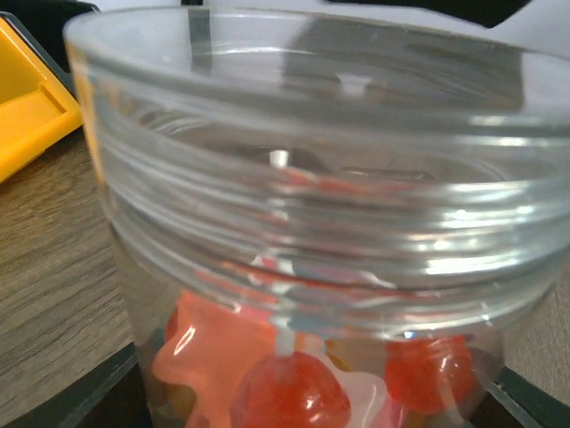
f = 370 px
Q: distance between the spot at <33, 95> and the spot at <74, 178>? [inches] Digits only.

2.0

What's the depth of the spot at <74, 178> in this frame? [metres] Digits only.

0.231

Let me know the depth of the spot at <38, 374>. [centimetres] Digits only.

12.9

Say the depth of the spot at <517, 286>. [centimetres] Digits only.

21.0

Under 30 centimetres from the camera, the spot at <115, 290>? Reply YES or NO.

YES.

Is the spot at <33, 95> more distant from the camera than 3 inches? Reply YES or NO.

YES.

